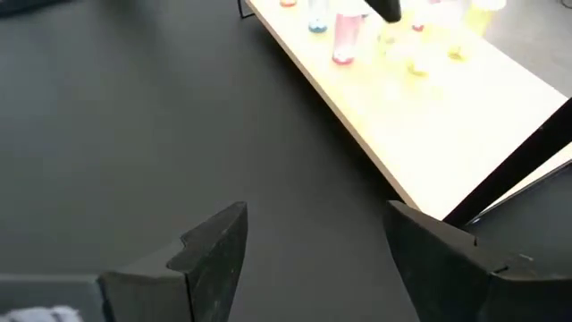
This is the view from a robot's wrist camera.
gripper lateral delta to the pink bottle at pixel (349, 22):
Right 5cm.
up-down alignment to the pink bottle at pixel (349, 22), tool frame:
Up 8cm.
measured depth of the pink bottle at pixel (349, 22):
27cm.
